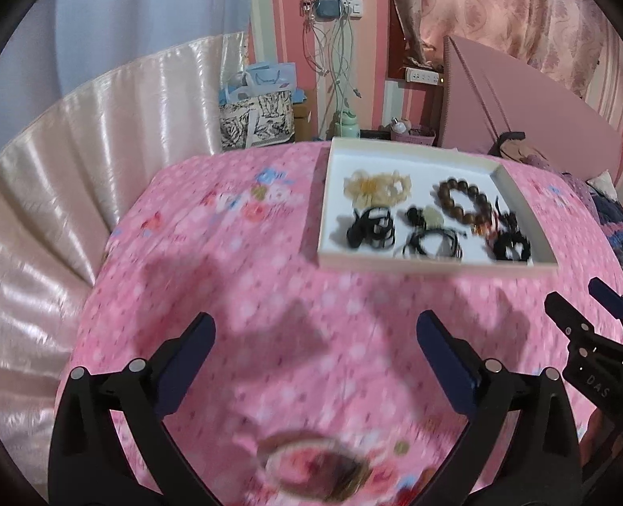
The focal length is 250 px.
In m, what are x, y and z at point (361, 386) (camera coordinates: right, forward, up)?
(0.042, 0.184, -0.113)

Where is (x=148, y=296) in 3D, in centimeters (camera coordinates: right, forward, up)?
(-18.4, 23.3, -5.1)

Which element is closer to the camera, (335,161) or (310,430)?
(310,430)

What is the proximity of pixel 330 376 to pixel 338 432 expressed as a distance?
5.1 cm

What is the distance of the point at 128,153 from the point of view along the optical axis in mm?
317

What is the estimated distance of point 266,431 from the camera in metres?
0.161

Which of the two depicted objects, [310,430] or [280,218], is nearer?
[310,430]

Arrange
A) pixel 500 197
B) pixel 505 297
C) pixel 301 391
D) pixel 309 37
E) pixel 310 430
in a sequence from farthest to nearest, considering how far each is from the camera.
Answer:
pixel 309 37 > pixel 500 197 > pixel 505 297 > pixel 301 391 > pixel 310 430

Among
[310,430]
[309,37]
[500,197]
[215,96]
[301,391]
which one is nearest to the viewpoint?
[310,430]

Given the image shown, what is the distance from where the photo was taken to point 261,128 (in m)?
0.590

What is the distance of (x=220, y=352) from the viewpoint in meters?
0.205

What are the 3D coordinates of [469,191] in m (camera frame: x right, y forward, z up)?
(0.244, 0.317, 0.093)

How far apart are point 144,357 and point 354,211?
28.7 centimetres

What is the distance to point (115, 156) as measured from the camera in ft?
0.944

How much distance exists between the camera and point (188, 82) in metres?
0.360

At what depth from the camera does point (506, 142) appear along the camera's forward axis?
76.2cm

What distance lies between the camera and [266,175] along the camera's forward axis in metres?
0.337

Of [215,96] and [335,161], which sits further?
[215,96]

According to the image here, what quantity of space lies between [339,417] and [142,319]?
21.8cm

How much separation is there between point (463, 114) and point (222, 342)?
3.572 ft

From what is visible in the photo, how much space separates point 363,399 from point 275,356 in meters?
0.085

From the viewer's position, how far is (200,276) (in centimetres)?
25.2
